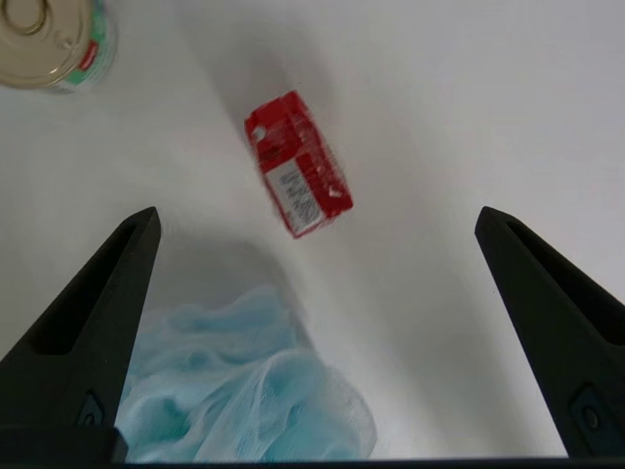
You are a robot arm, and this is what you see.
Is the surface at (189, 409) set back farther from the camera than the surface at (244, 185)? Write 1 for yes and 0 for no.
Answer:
0
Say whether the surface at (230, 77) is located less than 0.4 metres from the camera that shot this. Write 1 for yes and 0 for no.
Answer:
1
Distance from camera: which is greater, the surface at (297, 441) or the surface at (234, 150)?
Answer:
The surface at (234, 150) is further.
